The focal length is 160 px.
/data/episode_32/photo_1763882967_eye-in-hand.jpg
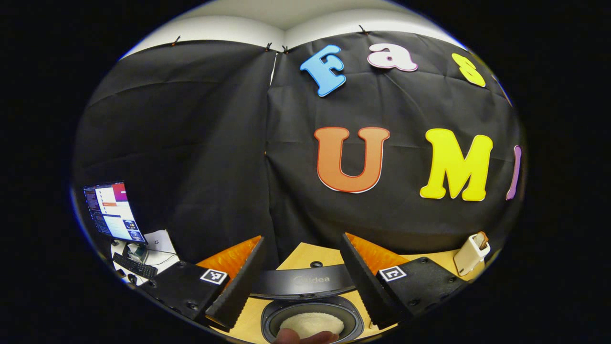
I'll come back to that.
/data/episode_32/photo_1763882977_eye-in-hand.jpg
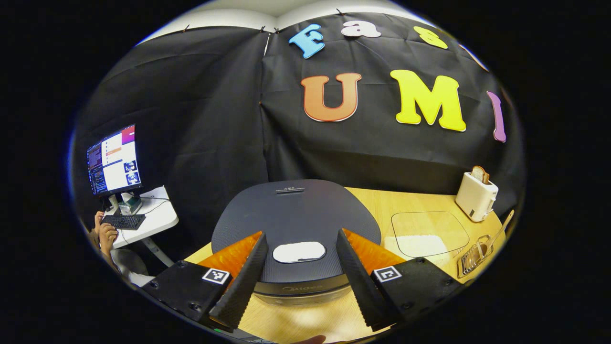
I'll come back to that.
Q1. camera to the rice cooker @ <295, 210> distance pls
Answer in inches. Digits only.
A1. 7.2

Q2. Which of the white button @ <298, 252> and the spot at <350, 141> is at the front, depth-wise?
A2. white button @ <298, 252>

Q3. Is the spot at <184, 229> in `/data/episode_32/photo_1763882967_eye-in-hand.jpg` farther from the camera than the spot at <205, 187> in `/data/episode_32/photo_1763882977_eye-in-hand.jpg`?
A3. no

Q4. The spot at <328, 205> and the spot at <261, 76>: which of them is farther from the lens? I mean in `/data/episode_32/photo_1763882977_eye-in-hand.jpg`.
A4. spot at <261, 76>

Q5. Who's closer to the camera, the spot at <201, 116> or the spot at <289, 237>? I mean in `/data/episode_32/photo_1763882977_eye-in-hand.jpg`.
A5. spot at <289, 237>

